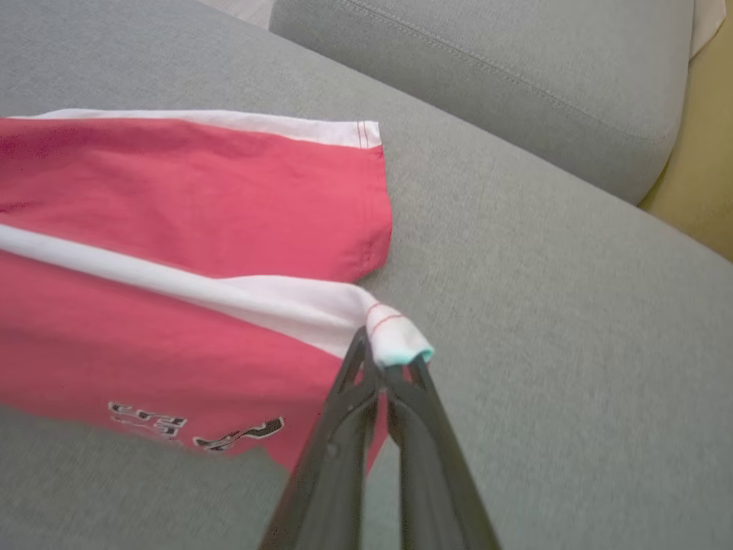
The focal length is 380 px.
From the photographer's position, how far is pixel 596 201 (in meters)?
0.344

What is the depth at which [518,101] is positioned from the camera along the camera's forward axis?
0.456 m

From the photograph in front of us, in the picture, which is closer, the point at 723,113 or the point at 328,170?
the point at 328,170

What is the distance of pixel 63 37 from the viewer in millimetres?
334

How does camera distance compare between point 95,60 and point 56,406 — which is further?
point 95,60

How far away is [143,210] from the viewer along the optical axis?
0.789 ft

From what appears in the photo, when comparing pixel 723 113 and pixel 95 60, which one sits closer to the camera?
pixel 95 60

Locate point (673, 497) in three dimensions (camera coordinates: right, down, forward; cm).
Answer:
(20.2, 14.6, 22.3)

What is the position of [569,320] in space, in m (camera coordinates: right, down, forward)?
(0.149, 0.033, 0.269)

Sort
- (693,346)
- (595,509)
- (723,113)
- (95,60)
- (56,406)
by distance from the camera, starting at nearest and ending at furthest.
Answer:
(56,406), (595,509), (693,346), (95,60), (723,113)

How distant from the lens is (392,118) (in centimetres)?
34.5

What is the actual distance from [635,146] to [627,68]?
124 mm

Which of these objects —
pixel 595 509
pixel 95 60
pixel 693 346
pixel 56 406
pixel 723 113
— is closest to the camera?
pixel 56 406

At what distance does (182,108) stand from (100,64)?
0.088 meters

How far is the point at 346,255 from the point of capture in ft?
0.819

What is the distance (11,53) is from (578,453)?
20.75 inches

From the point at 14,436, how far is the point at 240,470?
0.120 meters

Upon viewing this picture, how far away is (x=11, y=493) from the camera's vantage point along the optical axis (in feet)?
0.588

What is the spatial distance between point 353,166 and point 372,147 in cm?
2.4

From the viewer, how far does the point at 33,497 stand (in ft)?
0.590

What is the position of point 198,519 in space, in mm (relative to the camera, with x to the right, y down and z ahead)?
(-87, 126, 183)

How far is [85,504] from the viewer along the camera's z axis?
18.1 cm

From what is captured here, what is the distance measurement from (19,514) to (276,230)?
203 mm
